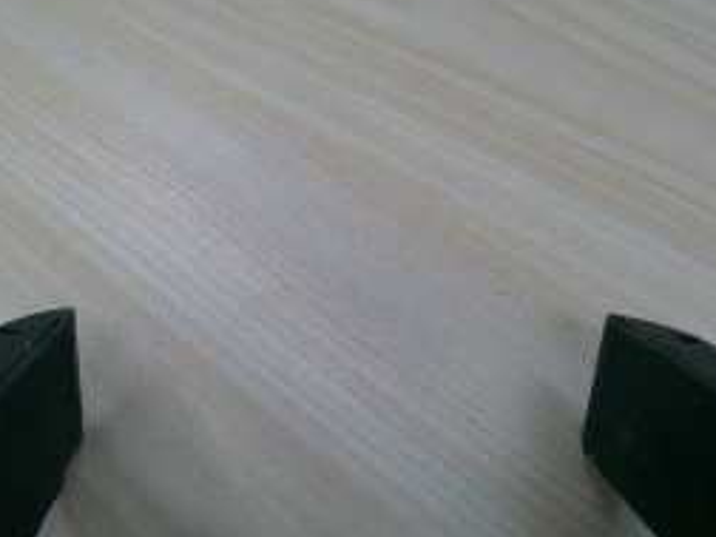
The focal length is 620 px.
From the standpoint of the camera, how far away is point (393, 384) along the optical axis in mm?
107

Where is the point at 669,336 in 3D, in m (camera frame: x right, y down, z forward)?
(0.038, 0.009, 0.081)

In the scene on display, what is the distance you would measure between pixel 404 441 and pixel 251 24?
0.11 metres

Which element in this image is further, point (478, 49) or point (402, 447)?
point (478, 49)

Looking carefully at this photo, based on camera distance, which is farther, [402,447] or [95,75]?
[95,75]

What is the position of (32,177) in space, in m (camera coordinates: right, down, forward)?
(-0.067, -0.019, 0.120)

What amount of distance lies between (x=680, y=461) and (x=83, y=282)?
9.6cm

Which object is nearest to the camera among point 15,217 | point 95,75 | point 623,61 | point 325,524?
point 325,524

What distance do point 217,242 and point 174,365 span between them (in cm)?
2.6

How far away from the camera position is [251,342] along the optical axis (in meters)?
0.11

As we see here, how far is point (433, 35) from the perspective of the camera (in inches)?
6.09

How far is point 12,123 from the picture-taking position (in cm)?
12.6

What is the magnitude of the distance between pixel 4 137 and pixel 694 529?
0.14 meters

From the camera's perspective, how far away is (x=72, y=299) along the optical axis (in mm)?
107

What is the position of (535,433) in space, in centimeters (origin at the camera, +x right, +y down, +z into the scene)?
(2.9, 2.7, 10.6)

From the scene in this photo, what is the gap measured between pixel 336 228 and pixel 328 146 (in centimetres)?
2.1

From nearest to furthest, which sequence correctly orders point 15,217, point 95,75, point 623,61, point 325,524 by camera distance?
point 325,524 → point 15,217 → point 95,75 → point 623,61

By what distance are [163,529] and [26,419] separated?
0.04 metres

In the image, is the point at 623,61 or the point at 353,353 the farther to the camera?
the point at 623,61

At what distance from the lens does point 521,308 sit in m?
0.12

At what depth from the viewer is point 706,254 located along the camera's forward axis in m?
0.13

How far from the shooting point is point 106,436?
0.314 ft

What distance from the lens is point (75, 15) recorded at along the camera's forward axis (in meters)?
0.15
